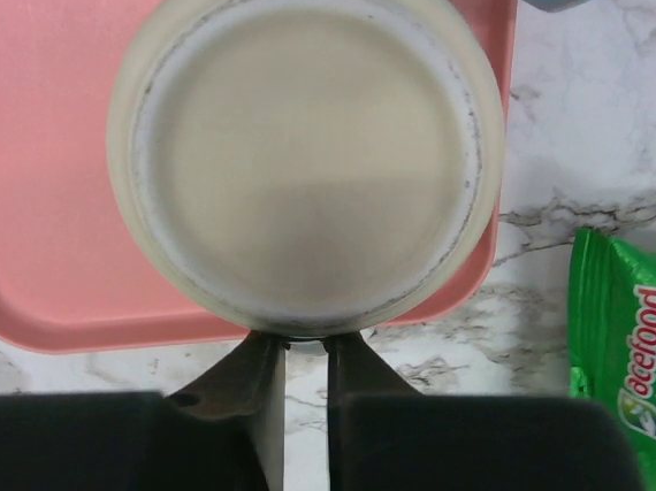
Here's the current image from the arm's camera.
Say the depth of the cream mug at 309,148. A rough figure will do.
4 in, roughly.
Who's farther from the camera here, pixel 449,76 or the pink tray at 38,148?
The pink tray at 38,148, by depth.
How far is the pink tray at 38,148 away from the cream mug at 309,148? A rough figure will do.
Looks like 5 in.
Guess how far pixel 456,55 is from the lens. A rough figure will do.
4 in, roughly.
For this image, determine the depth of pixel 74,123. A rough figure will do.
That's 7 in.
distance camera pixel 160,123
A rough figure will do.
Roughly 4 in.
